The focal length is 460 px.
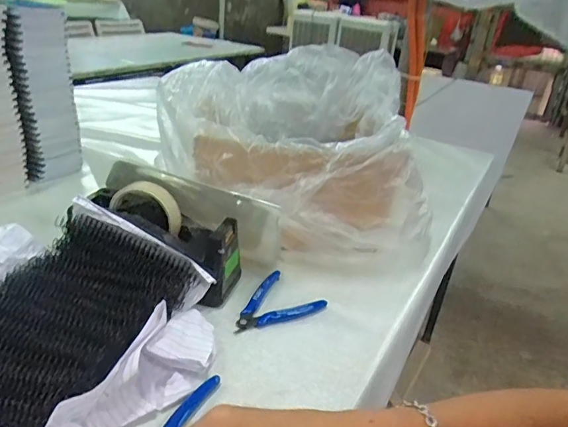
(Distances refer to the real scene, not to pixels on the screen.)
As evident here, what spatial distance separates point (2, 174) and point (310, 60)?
523mm

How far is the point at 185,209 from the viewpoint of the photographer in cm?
58.0

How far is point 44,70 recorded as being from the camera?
28.97 inches

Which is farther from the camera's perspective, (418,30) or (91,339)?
(418,30)

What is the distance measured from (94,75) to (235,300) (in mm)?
1893

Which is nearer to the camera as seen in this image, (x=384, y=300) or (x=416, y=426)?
(x=416, y=426)

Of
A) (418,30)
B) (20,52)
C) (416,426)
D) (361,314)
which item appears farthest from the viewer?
(418,30)

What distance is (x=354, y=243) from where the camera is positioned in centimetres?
61.0

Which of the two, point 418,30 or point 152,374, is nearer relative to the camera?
point 152,374

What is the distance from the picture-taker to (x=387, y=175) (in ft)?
1.886

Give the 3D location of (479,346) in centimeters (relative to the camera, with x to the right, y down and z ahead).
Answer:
(65.6, 44.5, 154.9)

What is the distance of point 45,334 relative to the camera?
418 millimetres

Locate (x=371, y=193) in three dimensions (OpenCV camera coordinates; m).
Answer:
(0.108, -0.024, 0.569)

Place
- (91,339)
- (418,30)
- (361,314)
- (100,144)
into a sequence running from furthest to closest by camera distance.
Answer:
(418,30) → (100,144) → (361,314) → (91,339)

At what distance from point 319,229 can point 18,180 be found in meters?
0.506

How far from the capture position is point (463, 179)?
3.453 feet

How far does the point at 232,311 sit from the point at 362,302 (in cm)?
16.3

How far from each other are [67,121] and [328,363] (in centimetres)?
61.9

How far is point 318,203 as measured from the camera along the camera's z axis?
577mm

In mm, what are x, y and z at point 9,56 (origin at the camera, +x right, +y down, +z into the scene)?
(-410, -234, 691)

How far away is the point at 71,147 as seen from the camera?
817 millimetres

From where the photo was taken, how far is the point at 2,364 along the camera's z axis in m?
0.388

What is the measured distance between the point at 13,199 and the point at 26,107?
0.147 m
